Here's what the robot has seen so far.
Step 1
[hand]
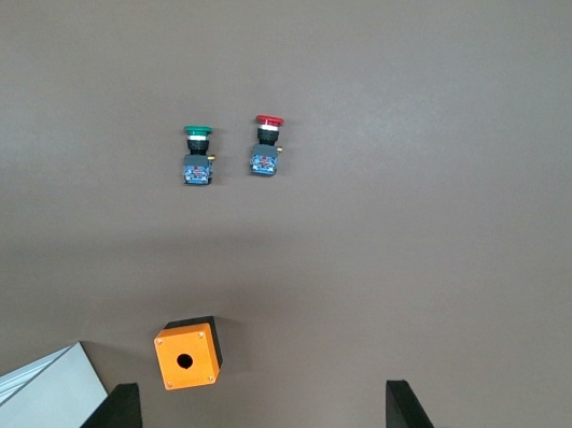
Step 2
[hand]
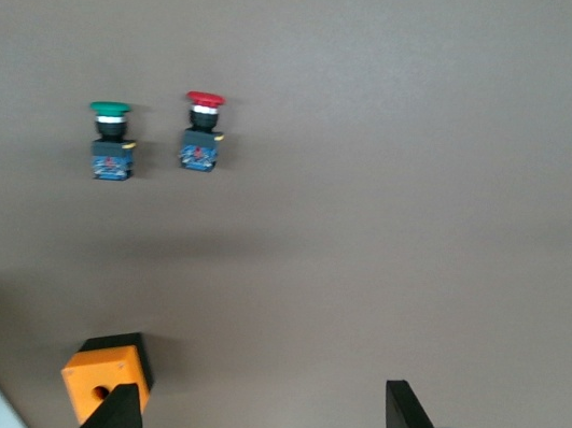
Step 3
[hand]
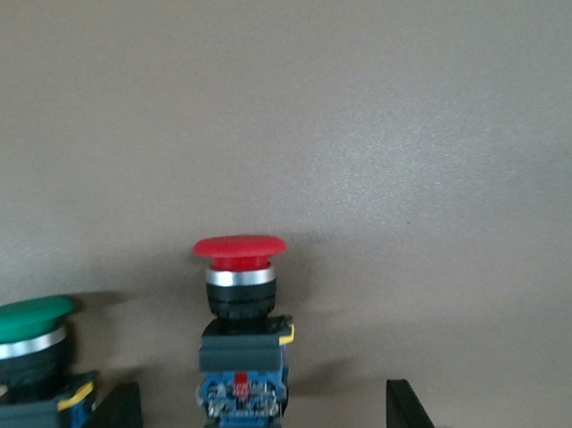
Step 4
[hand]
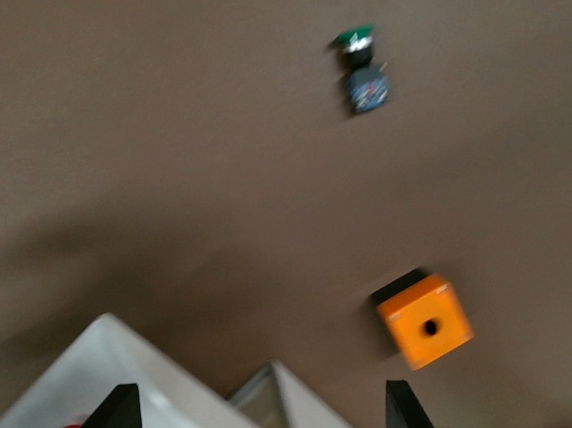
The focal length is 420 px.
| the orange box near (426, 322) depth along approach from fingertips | 286mm. |
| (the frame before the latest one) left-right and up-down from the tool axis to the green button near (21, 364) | Left: 103mm / up: 5mm. |
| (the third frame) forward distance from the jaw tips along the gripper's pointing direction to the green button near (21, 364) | 12mm. |
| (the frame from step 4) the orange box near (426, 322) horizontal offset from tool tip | Right: 162mm. |
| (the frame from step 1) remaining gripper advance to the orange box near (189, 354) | 396mm. |
